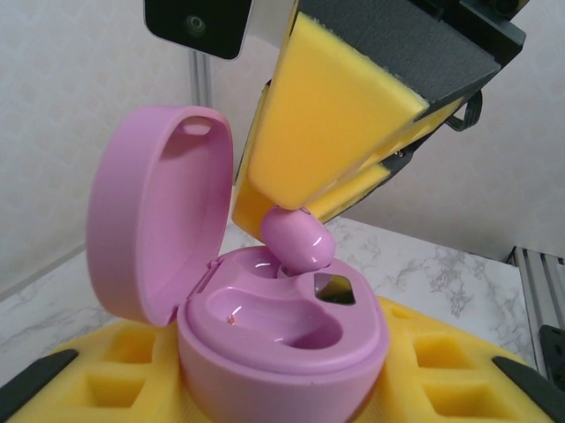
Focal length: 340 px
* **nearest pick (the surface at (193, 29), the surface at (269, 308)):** surface at (269, 308)
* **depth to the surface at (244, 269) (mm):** 81
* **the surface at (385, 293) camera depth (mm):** 548
